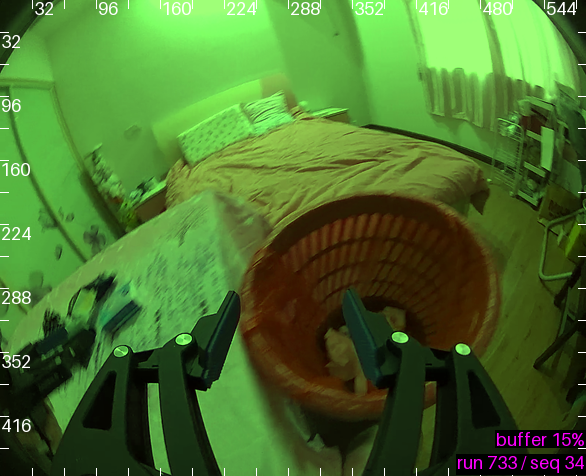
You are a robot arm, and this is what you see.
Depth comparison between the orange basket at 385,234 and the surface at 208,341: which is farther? the orange basket at 385,234
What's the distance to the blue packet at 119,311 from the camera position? approx. 21.7 centimetres
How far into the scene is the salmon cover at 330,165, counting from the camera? approx. 101.8 centimetres
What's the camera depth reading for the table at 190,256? approx. 29.3 centimetres
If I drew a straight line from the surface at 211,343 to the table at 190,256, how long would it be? approx. 24.6 centimetres
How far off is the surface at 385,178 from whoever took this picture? approx. 78.5 centimetres
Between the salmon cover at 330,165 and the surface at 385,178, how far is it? approx. 31.4 centimetres
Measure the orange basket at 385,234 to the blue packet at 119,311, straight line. approx. 39.2 centimetres
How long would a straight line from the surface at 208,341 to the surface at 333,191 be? approx. 77.6 centimetres
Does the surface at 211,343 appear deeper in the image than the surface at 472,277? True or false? false
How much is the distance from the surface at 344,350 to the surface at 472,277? approx. 23.4 centimetres
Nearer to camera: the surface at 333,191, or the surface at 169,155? the surface at 333,191
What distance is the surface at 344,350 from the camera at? approx. 33.1 centimetres
